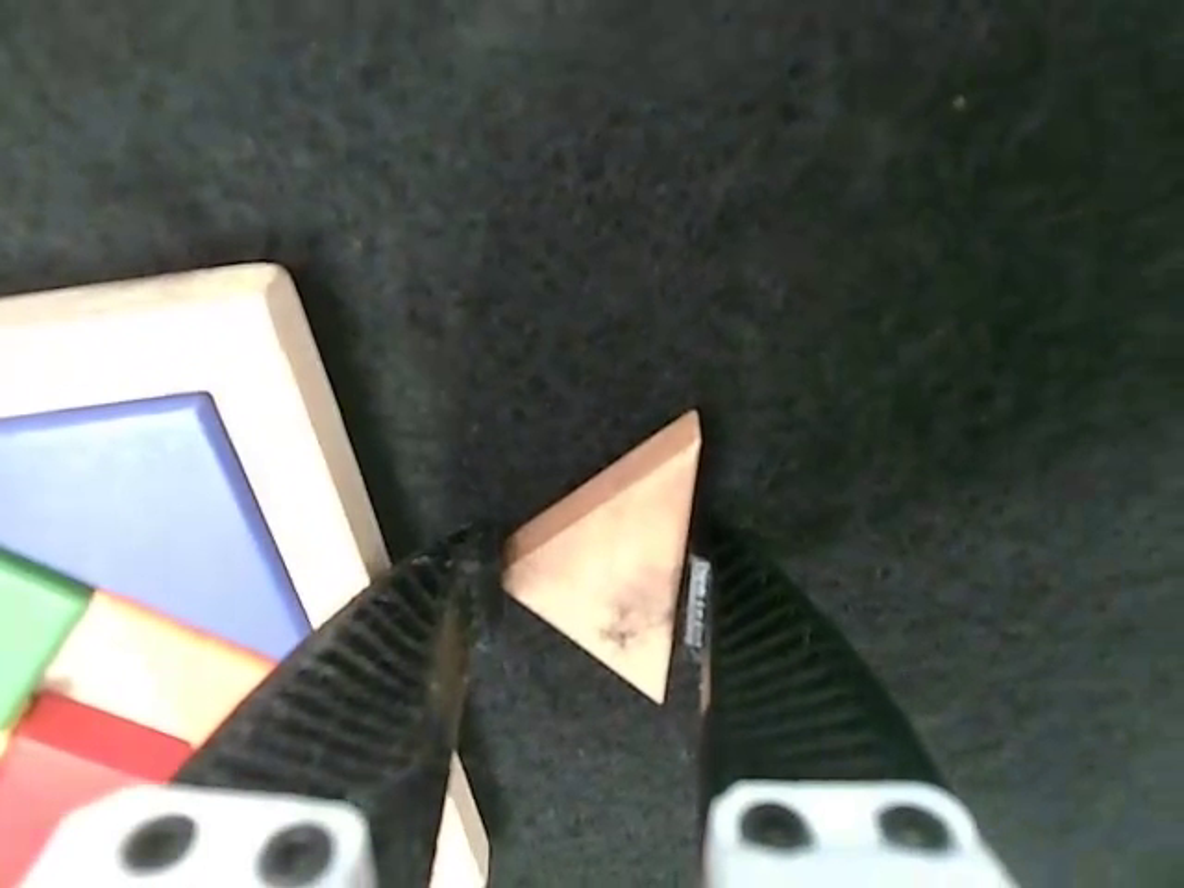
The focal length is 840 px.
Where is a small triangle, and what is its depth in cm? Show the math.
Position in the image: (594, 563)
Edges: (515, 533), (684, 557)
Size in pixels = sqrt((684 - 515)^2 + (557 - 533)^2) = 171 px
Actual size ≈ 2.3 cm
Distance from the camera = focal length * actual size / size in pixels = 840 * 2.3 / 171 = 11.3 cm
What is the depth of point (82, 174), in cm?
8.5
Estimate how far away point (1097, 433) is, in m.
0.11
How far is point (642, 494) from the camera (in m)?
0.10
